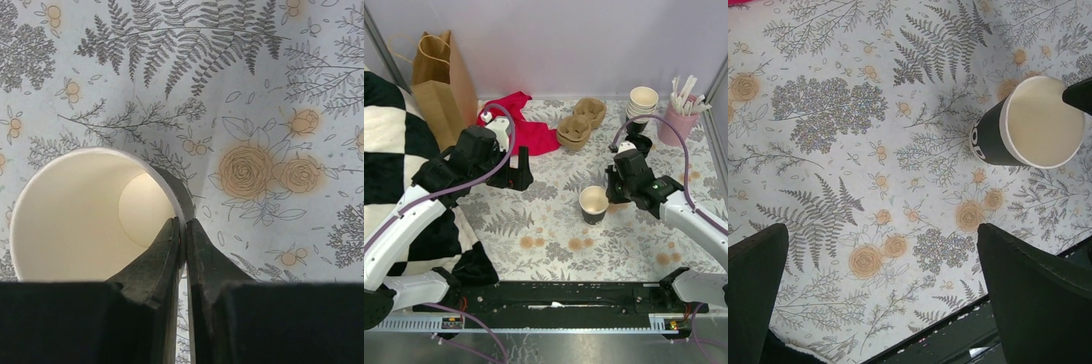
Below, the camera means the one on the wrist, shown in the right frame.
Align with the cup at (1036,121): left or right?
Right
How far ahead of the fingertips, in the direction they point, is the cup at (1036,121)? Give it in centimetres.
18.7 centimetres
